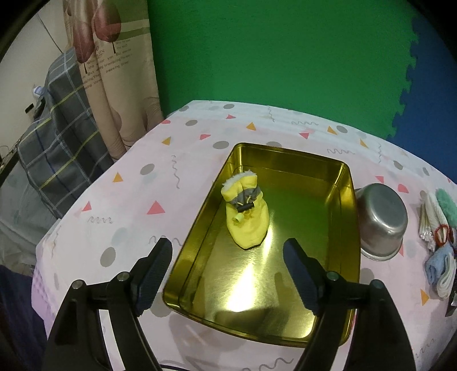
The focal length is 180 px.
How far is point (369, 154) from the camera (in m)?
0.29
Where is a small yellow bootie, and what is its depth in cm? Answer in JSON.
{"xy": [247, 215], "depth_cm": 21.1}
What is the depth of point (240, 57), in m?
0.38
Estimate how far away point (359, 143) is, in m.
0.32
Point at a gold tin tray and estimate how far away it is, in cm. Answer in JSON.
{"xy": [346, 205], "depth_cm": 19.6}
